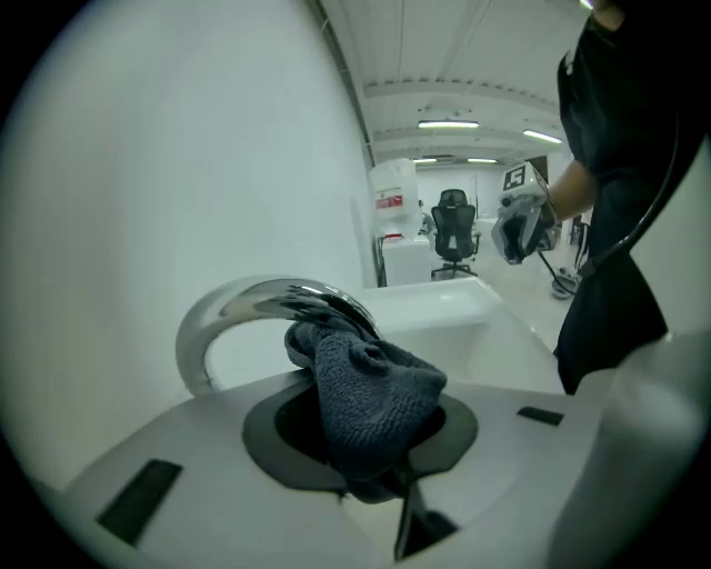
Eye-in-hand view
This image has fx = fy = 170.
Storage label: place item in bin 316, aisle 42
**Question:** So how far away from us is the cloth at 372,392 in this picture? (Unit: mm)
**Answer:** 60 mm

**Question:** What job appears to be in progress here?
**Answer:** A cloth seems to be getting used to wipe the faucet at a sink.

**Question:** Can you tell how far the spot at pixel 484,173 is from the camera? (Unit: mm)
**Answer:** 2771 mm

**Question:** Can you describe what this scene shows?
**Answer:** A gripper close to the camera is by a white sink with a shiny metal faucet, and a dark textured cloth is bunched up in front of it. A person dressed in black stands on the right with a gripper device in hand. Behind them is a bright white room with an office chair and ceiling lights.

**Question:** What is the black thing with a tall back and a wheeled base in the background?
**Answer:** It is an office chair.

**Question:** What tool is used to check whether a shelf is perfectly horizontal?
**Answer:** A spirit level

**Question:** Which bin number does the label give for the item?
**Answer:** Bin 316

